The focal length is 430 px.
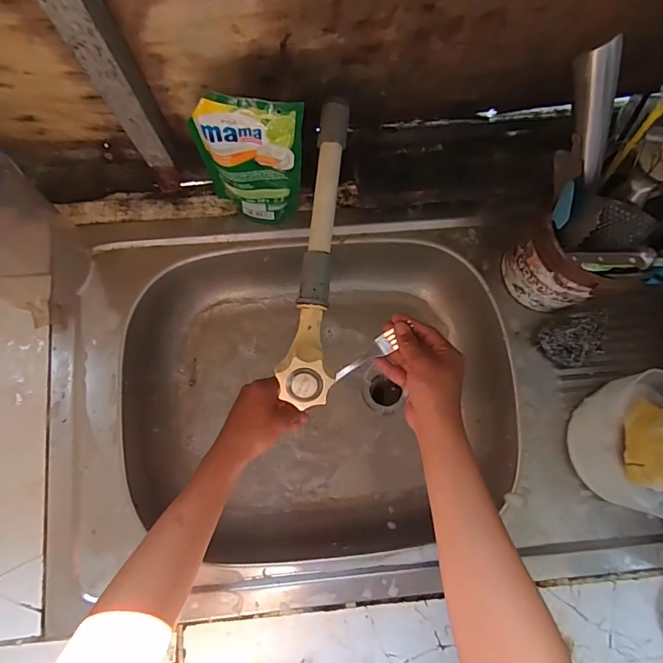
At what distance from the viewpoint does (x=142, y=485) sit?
1.634ft

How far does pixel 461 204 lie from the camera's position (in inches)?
22.90

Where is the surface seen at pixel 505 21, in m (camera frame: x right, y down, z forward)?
(0.162, -0.289, 0.427)

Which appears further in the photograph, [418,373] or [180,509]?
[418,373]

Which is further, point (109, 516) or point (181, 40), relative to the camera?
point (109, 516)

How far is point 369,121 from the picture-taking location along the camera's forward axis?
21.63 inches

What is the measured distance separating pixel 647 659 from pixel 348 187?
2.078ft

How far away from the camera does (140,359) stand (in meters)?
0.538

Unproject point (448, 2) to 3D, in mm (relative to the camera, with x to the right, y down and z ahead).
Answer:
(100, -284, 394)

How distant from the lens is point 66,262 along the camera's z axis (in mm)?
523

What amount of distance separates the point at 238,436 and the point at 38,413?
0.237m

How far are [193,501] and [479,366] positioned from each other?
398 mm

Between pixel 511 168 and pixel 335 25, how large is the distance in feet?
0.996

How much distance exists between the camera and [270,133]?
42.8 cm

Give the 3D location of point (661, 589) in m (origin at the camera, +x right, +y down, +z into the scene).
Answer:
(0.357, 0.281, 0.477)

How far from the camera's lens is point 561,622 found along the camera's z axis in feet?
1.551

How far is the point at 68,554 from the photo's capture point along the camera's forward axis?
45.3cm

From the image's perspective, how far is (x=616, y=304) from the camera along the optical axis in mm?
549

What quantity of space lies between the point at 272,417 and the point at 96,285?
0.893 ft

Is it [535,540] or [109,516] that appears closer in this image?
[109,516]

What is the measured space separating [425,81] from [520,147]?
0.170m
